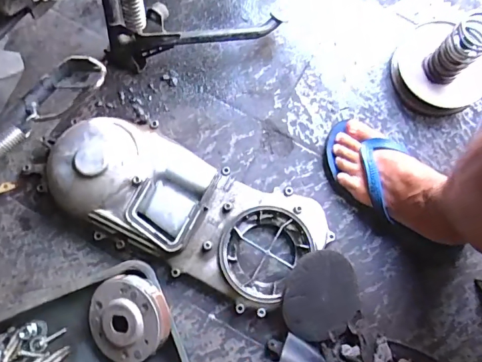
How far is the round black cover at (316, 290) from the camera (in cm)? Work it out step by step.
Opposite edges: (319, 250), (319, 342)
Actual span: about 13.1 cm
Span in pixels = 342 - 250 = 92 px
Focal length: about 410 px
Distance = focal length * actual span / span in pixels = 410 * 13.1 / 92 = 58.4 cm
